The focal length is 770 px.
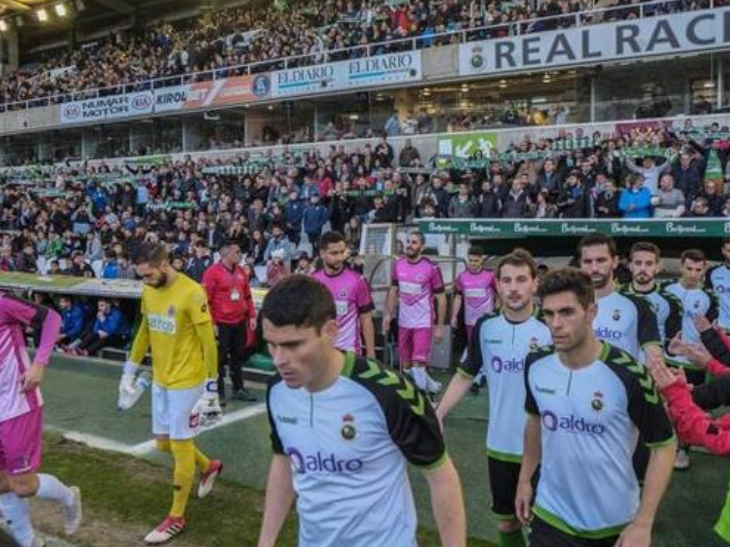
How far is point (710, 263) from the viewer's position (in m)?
12.1

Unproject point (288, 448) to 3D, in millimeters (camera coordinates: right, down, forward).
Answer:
(-300, 686, 2994)

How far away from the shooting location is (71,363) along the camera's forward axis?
13700 mm

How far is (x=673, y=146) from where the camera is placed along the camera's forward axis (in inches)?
602

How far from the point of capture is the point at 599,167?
15167 mm

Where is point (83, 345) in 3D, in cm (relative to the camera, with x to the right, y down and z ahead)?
(-530, 136, 1440)

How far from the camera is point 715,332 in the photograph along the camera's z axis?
16.4 feet

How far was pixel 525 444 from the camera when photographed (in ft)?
12.7

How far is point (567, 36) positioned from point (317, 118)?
458 inches

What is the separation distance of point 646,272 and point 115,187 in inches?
983

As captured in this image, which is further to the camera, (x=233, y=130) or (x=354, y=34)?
(x=233, y=130)

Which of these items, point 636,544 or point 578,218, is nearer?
point 636,544

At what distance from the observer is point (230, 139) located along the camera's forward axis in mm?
35225

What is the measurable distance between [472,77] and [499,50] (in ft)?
4.51

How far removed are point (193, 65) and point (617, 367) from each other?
113 feet

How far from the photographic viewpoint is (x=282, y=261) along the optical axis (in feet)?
46.9

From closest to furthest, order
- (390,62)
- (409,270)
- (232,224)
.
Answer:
(409,270) → (232,224) → (390,62)

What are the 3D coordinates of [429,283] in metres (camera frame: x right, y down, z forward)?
(0.85, 0.13, 9.98)

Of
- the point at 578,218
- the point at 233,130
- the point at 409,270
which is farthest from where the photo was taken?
the point at 233,130

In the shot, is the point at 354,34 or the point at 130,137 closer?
the point at 354,34

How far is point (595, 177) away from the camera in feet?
48.0

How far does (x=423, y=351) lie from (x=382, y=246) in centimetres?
536

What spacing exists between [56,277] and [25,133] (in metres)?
29.9
